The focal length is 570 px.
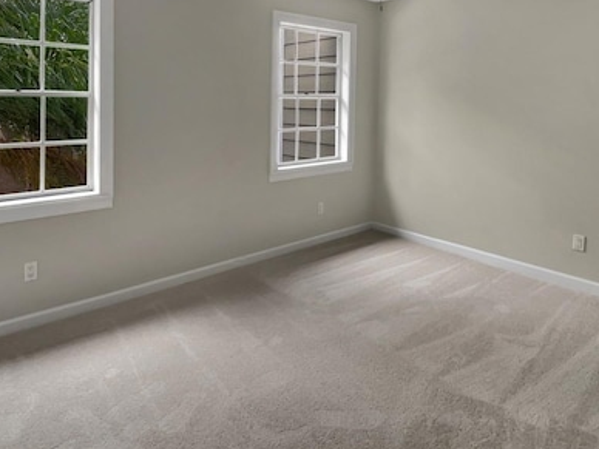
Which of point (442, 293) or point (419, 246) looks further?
point (419, 246)

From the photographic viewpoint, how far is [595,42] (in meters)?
4.29

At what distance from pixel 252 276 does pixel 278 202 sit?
849 mm

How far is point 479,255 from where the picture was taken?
5239 millimetres

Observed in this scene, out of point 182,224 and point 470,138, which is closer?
point 182,224

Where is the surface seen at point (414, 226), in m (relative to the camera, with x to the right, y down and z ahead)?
(1.16, 0.02, 5.80)

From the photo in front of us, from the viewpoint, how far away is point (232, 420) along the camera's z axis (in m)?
2.57

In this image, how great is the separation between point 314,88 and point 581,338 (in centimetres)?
343

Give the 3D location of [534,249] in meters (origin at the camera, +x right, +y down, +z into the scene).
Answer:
(1.95, 0.21, 4.83)

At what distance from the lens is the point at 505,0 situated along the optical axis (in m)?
4.78

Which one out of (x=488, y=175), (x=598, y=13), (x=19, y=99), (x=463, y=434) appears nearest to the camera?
(x=463, y=434)

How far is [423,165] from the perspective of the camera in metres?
5.64

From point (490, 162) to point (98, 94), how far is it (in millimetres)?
3336

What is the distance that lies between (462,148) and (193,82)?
2.55 meters

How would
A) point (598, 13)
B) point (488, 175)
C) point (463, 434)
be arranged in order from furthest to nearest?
point (488, 175)
point (598, 13)
point (463, 434)

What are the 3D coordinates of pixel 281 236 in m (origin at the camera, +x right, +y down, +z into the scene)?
(-0.17, 0.11, 5.21)

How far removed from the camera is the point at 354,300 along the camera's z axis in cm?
415

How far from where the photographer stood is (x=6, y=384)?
2.78 meters

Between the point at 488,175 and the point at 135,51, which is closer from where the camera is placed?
the point at 135,51

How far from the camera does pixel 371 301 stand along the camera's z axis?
413cm

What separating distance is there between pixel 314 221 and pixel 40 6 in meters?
3.03

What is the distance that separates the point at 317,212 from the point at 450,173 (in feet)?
4.26

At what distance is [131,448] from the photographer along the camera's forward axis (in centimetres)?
232
